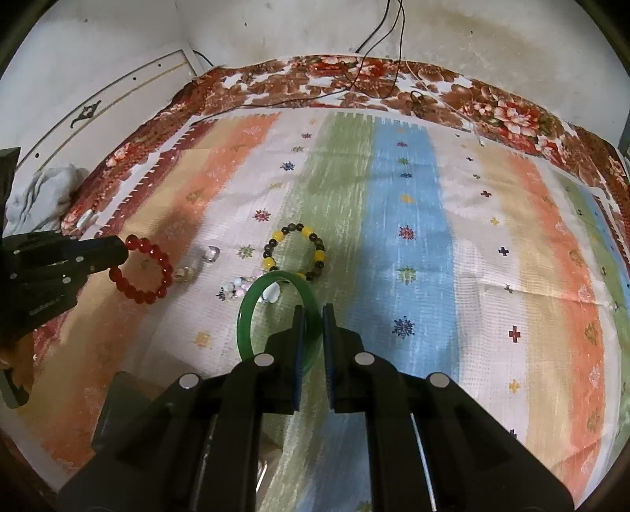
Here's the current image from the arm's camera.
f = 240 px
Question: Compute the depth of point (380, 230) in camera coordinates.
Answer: Approximately 0.29 m

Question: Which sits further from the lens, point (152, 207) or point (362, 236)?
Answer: Point (152, 207)

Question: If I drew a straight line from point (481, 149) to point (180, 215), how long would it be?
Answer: Approximately 0.61 m

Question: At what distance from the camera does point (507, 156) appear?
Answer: Approximately 0.40 m

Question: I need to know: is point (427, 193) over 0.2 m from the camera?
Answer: Yes

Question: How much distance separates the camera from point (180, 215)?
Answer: Approximately 0.33 m

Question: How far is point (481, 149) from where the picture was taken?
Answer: Approximately 0.41 m

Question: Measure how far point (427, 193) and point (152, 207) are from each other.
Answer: Approximately 0.46 m

